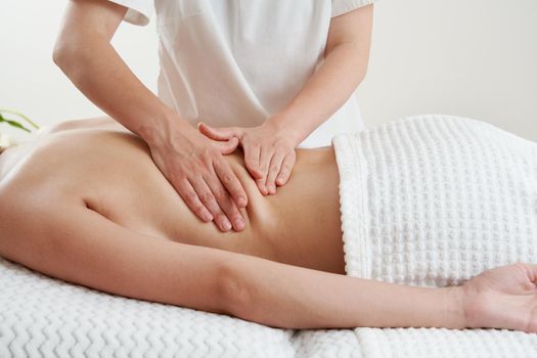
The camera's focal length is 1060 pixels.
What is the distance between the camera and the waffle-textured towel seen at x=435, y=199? Somewhere near 136.1 cm.
